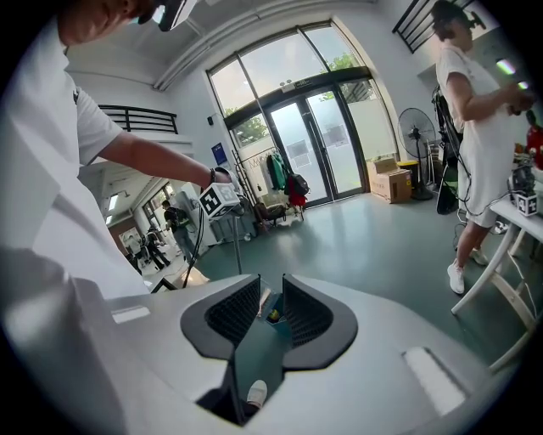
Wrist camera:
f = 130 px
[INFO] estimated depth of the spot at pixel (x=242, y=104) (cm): 248
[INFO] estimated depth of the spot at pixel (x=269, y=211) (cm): 291
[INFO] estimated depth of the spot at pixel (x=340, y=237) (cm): 156
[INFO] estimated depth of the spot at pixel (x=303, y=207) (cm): 302
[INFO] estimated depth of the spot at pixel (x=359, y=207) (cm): 204
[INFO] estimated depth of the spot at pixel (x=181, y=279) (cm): 219
